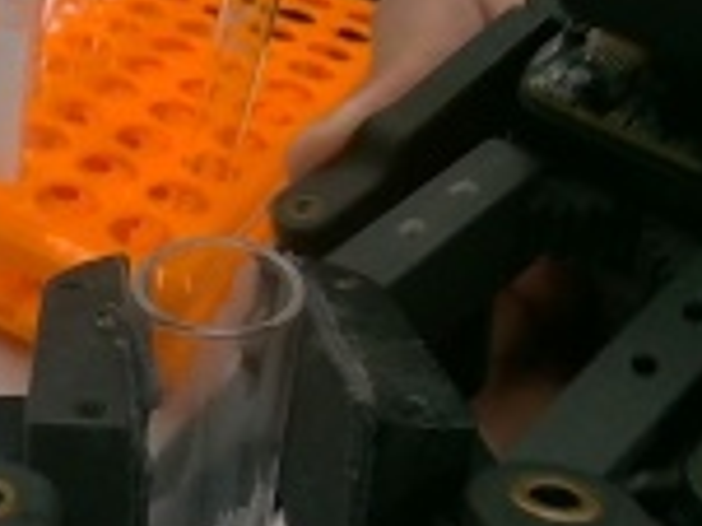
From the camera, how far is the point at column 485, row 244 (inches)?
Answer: 6.2 inches
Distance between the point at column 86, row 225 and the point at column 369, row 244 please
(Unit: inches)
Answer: 4.7 inches
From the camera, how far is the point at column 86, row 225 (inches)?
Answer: 9.9 inches
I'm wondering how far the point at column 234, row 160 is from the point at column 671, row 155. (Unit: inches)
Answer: 6.6 inches
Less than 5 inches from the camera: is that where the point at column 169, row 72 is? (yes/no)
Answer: No
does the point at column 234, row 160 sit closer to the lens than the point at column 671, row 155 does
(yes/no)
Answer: No
